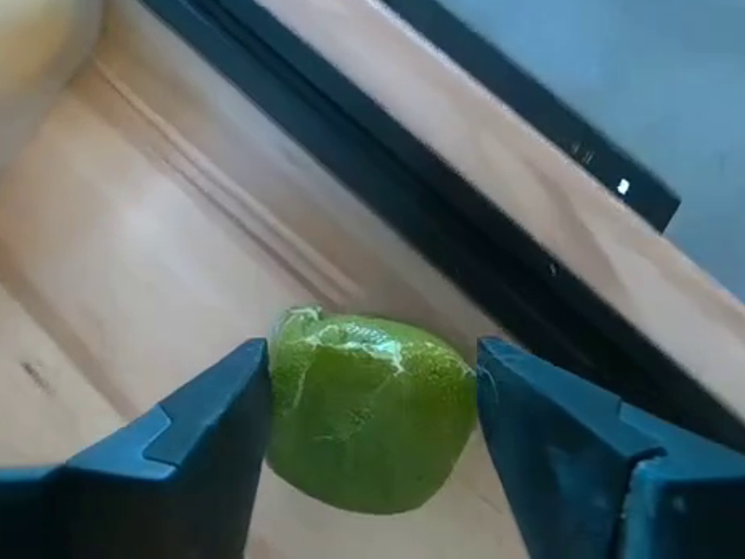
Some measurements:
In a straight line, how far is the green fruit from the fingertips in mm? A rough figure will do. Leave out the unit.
15
